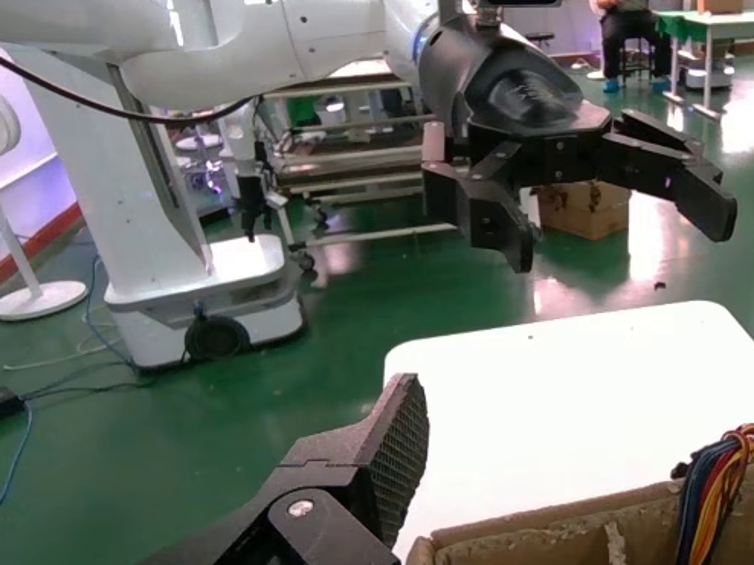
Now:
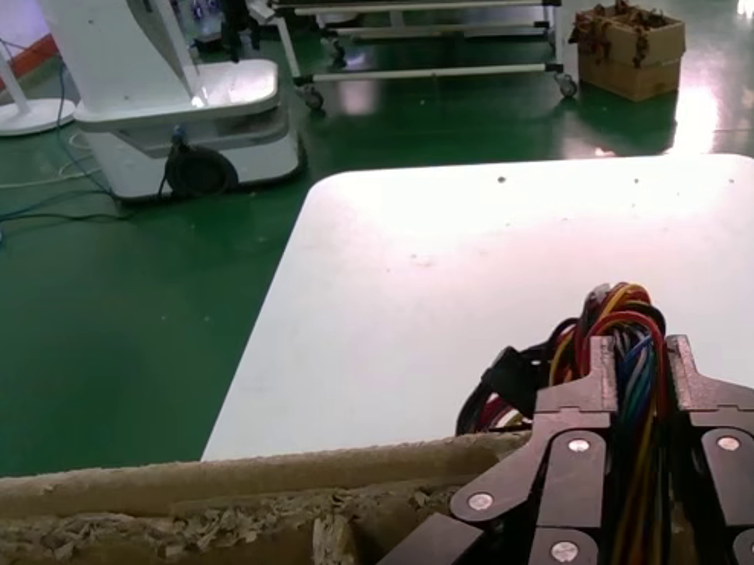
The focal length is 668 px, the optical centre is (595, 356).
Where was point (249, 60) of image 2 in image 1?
[256, 236]
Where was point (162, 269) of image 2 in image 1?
[188, 428]
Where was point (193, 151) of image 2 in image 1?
[210, 320]
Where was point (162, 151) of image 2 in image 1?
[183, 323]
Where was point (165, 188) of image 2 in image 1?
[186, 355]
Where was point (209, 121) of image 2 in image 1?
[226, 293]
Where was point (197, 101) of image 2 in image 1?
[215, 276]
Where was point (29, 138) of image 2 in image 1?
[44, 319]
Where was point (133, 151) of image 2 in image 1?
[157, 325]
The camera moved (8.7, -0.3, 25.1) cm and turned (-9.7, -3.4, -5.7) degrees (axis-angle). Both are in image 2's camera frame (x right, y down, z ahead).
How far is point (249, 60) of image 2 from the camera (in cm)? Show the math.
Same point in image 1: (256, 236)
Lens distortion: small
Corrected for the turn = (256, 236) rotated by (9.7, 3.4, 5.7) degrees = (308, 87)
Disparity in x = 308 - 249 = 59 px
Pixels from centre = 308 - 595 = -287 px
Depth = (focal length * move right - pixels from centre * move ahead) / disparity = (668 * 8.7 - (-287) * 25.1) / 59 = (5811.6 - (-7203.7)) / 59 = 13015.3 / 59 = 220.6 cm
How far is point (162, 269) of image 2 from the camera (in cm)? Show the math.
Same point in image 1: (188, 428)
Lens distortion: small
Corrected for the turn = (188, 428) rotated by (9.7, 3.4, 5.7) degrees = (241, 277)
Disparity in x = 241 - 162 = 79 px
Pixels from centre = 241 - 595 = -354 px
Depth = (focal length * move right - pixels from centre * move ahead) / disparity = (668 * 8.7 - (-354) * 25.1) / 79 = (5811.6 - (-8885.4)) / 79 = 14697 / 79 = 186.0 cm
